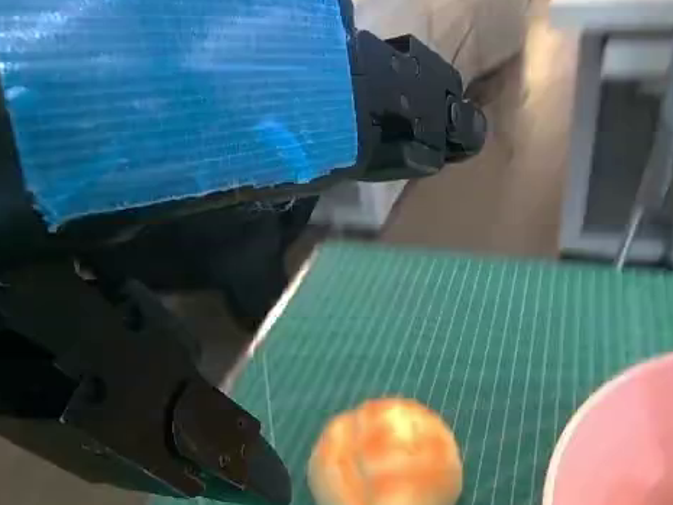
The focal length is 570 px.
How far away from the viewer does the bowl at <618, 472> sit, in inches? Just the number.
9.2

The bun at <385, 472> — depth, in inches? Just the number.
10.4

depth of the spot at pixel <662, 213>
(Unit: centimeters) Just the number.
98.3

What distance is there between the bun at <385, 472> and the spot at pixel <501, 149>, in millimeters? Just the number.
1846

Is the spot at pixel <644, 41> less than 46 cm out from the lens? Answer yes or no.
no

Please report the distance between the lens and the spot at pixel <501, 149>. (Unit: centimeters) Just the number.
196.6

